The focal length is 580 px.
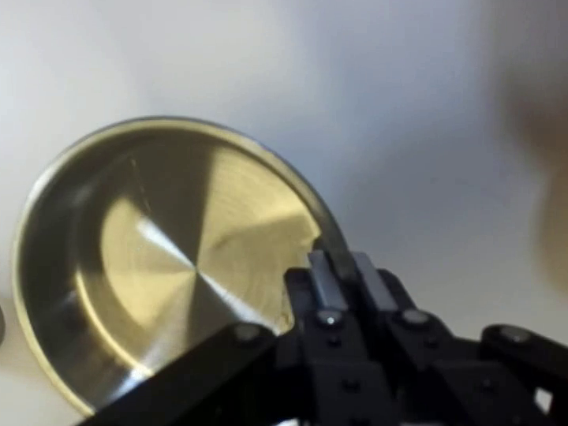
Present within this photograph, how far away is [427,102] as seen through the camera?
0.231 metres

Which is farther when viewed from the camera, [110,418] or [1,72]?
[1,72]

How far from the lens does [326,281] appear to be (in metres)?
0.153

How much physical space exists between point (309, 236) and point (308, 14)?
9.8cm

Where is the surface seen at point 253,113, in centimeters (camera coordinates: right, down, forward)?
(-1.3, -4.1, 24.1)

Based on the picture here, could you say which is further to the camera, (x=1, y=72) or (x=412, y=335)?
(x=1, y=72)

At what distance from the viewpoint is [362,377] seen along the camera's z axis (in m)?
0.103

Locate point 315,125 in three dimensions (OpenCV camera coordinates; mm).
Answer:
(12, -35, 239)

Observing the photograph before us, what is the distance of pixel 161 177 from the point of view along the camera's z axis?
178 mm

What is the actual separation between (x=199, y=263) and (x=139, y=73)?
101 millimetres

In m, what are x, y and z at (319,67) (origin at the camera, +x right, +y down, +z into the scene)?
(0.013, -0.057, 0.233)

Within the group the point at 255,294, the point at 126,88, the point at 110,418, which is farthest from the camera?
the point at 126,88

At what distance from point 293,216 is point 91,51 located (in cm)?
12.9

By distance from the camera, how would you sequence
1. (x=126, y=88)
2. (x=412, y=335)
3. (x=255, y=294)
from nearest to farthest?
1. (x=412, y=335)
2. (x=255, y=294)
3. (x=126, y=88)

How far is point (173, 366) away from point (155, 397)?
0.41 inches

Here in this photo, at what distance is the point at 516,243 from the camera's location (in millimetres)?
240

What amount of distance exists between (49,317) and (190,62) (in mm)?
118

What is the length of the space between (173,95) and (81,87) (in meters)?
0.043

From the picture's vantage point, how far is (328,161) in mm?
242

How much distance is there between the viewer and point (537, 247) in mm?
239

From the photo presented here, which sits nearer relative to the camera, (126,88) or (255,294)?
(255,294)

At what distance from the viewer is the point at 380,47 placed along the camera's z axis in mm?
228

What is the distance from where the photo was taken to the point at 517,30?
0.724ft
